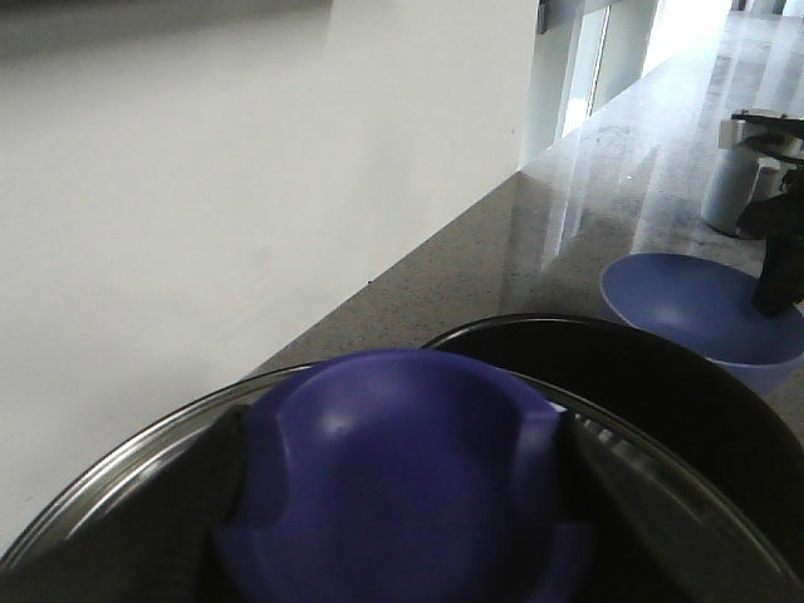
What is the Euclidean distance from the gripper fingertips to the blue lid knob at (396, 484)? approximately 2.0 centimetres
